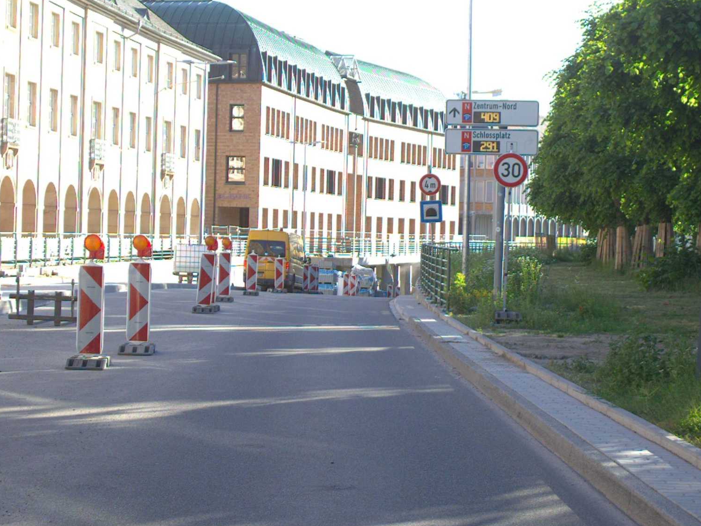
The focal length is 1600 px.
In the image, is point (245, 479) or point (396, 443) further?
point (396, 443)

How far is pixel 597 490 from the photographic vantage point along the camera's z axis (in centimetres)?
998

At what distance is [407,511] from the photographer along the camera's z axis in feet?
29.8

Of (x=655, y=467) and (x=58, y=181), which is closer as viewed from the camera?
(x=655, y=467)

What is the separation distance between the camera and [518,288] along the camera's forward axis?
105ft

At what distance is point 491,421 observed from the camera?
13.8 metres

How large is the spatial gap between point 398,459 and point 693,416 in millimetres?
2133

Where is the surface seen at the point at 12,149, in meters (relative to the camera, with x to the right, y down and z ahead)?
(-14.29, -4.76, 67.21)

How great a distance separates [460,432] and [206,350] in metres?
8.76

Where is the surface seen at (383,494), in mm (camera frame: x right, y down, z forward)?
(204, 1404, 9771)

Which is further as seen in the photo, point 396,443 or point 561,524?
point 396,443

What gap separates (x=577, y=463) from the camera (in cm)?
1105

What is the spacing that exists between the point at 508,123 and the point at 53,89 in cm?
4618

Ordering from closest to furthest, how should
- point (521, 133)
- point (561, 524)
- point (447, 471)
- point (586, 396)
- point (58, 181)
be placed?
point (561, 524) < point (447, 471) < point (586, 396) < point (521, 133) < point (58, 181)

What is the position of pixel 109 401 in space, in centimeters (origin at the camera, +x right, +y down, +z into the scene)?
(-225, 129, 1486)

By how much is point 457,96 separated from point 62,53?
46.9 m

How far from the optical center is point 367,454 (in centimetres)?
1153

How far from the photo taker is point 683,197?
4244 centimetres

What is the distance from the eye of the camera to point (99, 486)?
9.88 metres

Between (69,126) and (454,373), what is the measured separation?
60.4m

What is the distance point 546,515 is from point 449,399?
6.75m

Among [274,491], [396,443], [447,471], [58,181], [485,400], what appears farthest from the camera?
[58,181]

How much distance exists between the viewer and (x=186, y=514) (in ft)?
29.3
